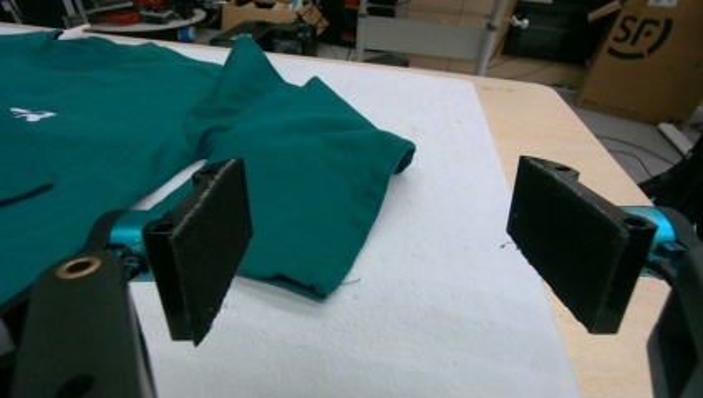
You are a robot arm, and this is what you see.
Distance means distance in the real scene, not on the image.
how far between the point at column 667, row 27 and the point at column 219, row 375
Approximately 2.226 meters.
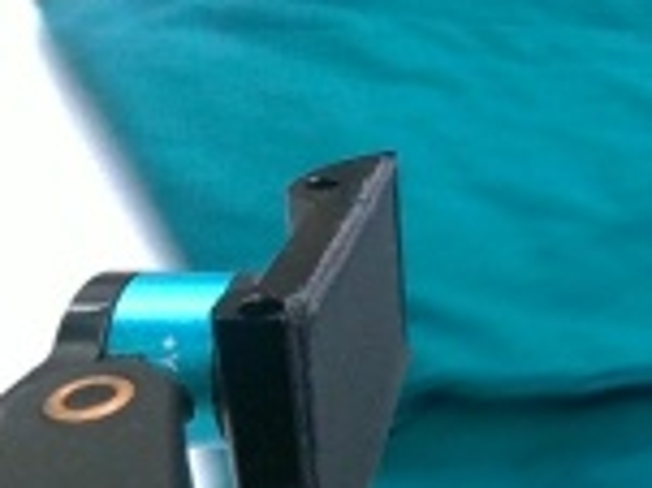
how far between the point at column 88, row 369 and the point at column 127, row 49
Approximately 0.189 meters.
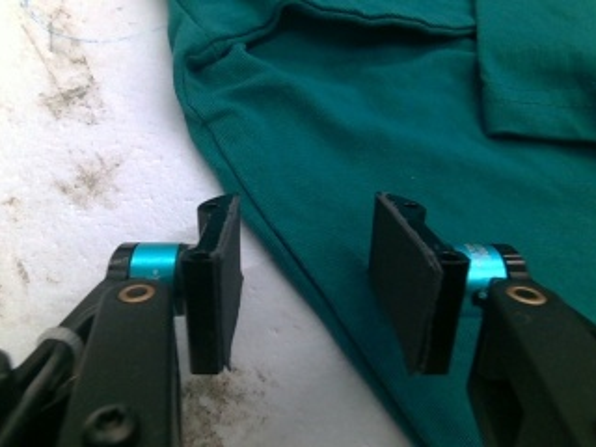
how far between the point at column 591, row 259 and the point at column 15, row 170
Approximately 0.173 meters.
